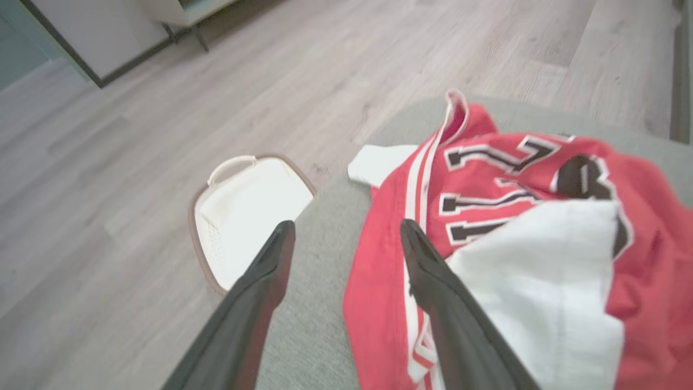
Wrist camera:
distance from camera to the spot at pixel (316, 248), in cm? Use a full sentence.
The spot at pixel (316, 248) appears at a camera distance of 21.8 cm.
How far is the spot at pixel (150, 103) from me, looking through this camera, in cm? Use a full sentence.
From the viewpoint of this photo, the spot at pixel (150, 103) is 128.5 cm away.
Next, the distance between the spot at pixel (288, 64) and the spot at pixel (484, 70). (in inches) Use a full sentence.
The estimated distance from the spot at pixel (484, 70) to the spot at pixel (288, 64) is 34.0 in.
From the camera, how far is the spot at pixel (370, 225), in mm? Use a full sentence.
The spot at pixel (370, 225) lies at roughly 183 mm from the camera.
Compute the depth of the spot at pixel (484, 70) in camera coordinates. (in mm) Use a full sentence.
The range from the camera to the spot at pixel (484, 70) is 970 mm.
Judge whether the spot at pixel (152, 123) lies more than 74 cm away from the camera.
Yes
